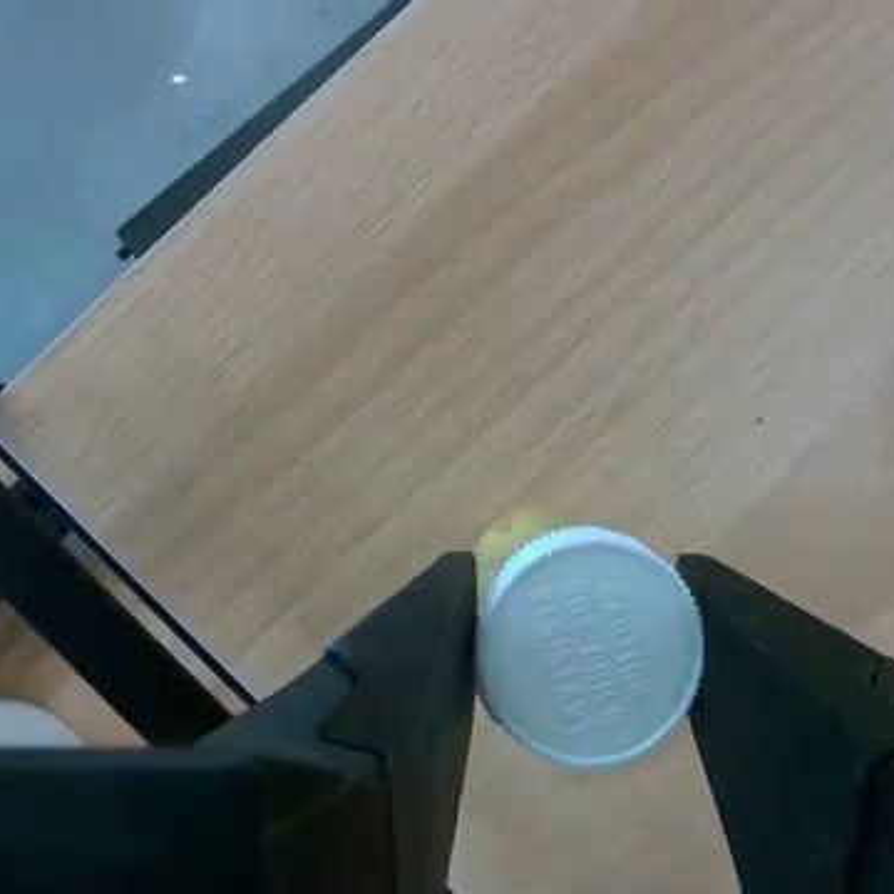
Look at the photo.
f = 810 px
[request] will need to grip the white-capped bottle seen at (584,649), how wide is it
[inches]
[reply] 1.0 in.
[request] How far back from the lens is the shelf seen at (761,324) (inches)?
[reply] 6.2 in.
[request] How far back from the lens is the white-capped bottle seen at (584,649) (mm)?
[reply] 89 mm.
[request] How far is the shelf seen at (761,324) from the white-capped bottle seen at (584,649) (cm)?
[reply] 9.2 cm.
